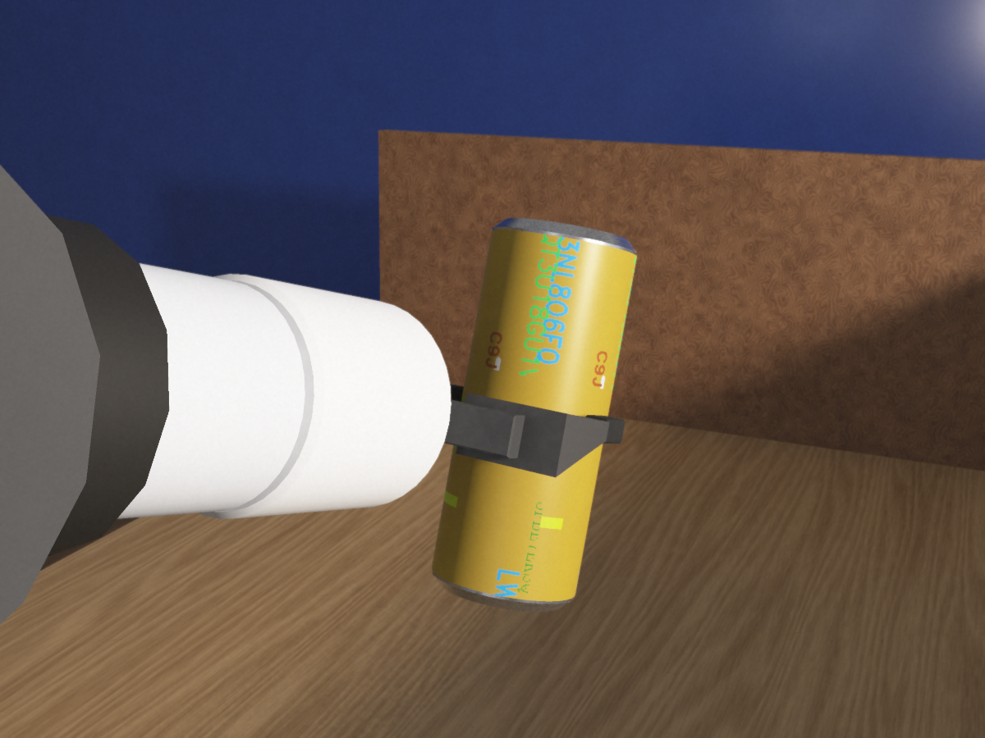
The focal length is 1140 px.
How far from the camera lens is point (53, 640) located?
986 mm

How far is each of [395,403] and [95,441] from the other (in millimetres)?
96

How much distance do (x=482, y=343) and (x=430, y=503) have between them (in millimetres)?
912

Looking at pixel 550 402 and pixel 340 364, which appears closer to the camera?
pixel 340 364

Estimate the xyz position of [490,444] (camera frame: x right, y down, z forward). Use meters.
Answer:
(-0.001, 0.020, 0.299)

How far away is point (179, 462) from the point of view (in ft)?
0.73

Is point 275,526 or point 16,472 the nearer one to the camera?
point 16,472

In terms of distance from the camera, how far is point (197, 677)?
93.3 centimetres

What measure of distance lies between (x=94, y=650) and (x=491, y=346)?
0.71 m

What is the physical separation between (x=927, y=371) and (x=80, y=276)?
1373mm

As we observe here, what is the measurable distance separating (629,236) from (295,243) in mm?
2117

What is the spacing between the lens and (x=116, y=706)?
89.1 centimetres

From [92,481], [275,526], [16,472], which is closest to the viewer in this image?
[16,472]

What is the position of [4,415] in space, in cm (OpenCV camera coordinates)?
(-6.7, 0.6, 15.7)

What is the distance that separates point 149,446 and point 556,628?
0.85 metres

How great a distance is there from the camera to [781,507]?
1.30 m

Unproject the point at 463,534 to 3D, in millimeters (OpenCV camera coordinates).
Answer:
(-10, 57, 394)

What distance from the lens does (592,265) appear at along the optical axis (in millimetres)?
387

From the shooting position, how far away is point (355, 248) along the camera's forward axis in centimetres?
343.1

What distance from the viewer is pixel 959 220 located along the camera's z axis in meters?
1.37

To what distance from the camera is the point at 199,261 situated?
3606 millimetres

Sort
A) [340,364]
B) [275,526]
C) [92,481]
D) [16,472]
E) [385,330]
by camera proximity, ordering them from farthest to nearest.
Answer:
[275,526] > [385,330] > [340,364] > [92,481] > [16,472]

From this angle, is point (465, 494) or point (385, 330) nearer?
point (385, 330)
